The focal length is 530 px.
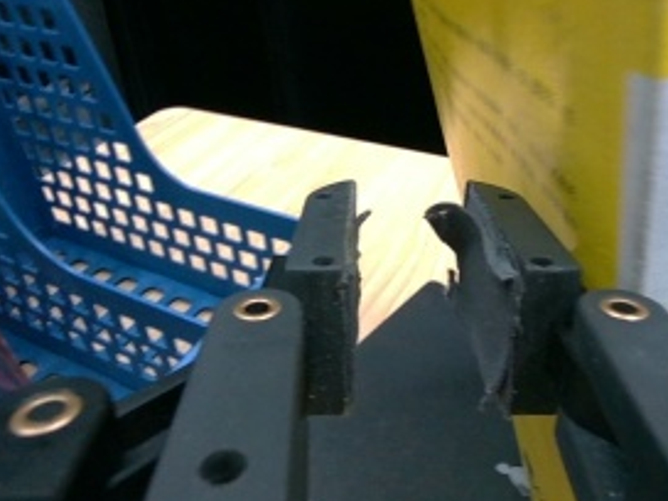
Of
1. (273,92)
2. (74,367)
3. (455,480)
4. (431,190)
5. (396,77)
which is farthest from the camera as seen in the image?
(273,92)

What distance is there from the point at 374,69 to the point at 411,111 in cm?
12.7

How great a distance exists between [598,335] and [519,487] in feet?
0.587

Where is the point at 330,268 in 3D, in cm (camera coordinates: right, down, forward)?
(0.0, 0.3, 8.4)

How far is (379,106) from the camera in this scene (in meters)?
1.263

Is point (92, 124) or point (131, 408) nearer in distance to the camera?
point (131, 408)

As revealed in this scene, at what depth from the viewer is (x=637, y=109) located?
7.6 cm

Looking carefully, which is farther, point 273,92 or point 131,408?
point 273,92

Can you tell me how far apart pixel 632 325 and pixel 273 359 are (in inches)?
1.85

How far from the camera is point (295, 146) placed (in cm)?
54.4

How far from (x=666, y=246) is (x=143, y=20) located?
1.534 meters

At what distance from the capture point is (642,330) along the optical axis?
0.221 ft

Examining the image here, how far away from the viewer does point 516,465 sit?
22.5 cm

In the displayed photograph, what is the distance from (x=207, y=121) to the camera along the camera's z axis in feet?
1.969

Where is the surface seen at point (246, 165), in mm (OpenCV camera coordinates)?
(-83, -82, 518)

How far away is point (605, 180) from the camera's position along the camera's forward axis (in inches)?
3.47

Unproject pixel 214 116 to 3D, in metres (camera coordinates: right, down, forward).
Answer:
(-0.132, -0.151, 0.607)

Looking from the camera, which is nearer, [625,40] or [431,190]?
[625,40]

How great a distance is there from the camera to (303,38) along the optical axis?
4.161ft

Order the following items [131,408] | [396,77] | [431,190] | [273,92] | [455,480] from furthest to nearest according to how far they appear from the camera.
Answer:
1. [273,92]
2. [396,77]
3. [431,190]
4. [455,480]
5. [131,408]

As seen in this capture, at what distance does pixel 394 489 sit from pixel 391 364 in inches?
2.59

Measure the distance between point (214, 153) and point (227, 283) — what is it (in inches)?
9.00

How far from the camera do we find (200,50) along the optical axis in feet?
4.820
